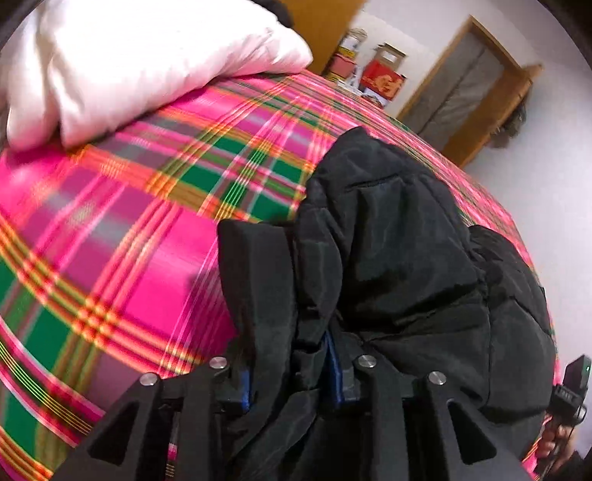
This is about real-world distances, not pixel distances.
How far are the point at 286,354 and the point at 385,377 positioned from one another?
0.121 feet

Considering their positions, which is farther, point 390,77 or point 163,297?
point 390,77

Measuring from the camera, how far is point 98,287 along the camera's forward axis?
11.4 cm

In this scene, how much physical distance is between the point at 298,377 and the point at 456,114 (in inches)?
131.88

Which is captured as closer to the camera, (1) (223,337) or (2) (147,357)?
(2) (147,357)

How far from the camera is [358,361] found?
2.91 inches

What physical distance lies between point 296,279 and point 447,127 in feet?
10.92

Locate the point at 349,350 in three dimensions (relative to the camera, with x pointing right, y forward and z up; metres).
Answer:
(0.021, 0.082, -0.042)

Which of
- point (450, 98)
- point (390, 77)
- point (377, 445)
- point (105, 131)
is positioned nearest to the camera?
point (377, 445)

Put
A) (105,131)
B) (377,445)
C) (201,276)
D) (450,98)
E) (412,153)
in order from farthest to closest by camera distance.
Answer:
(450,98) → (412,153) → (105,131) → (201,276) → (377,445)

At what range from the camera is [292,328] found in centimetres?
8.5

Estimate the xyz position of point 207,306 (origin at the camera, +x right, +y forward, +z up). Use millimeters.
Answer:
(-59, 145, -43)

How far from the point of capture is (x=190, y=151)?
228 millimetres

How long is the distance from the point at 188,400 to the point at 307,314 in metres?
0.06

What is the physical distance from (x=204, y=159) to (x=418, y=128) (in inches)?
121.98

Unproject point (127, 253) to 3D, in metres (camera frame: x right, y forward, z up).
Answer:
(-0.120, 0.137, -0.007)

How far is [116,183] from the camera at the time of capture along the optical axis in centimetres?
16.5

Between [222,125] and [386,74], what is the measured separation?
237.1cm

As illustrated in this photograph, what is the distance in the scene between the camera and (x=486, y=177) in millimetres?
1811

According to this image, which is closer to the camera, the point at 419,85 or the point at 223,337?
the point at 223,337

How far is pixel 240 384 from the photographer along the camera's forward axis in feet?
0.21

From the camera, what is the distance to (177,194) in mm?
187

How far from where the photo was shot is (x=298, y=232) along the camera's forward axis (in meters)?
0.10
